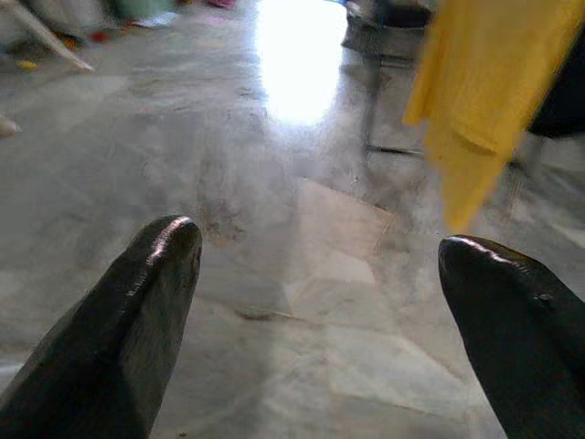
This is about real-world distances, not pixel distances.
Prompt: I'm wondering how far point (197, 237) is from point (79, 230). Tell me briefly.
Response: approx 1.110 m

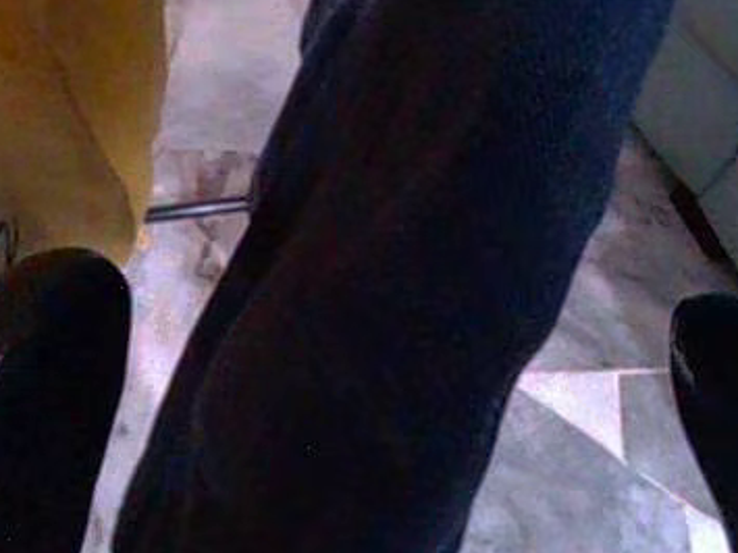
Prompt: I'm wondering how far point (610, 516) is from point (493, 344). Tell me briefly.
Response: approx 0.829 m

